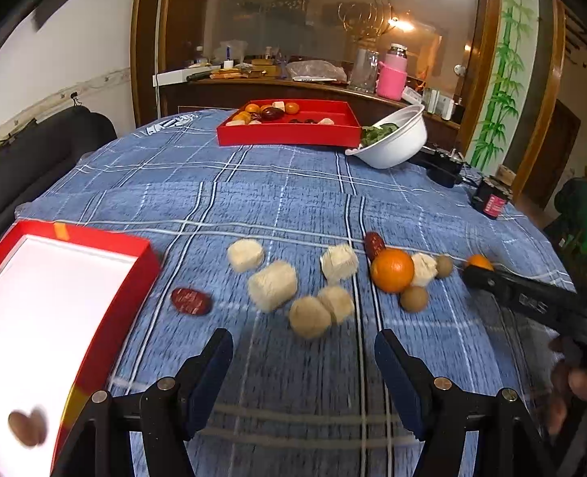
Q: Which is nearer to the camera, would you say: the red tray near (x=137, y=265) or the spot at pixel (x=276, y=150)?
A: The red tray near (x=137, y=265)
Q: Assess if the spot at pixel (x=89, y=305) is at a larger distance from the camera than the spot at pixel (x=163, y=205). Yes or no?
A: No
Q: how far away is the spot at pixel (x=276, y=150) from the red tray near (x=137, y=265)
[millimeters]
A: ~292 mm
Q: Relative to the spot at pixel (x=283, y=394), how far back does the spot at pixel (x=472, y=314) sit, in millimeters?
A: ~50 mm
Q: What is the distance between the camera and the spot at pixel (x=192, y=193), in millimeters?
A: ~250 mm
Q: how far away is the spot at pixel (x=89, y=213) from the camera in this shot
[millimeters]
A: ~226 mm
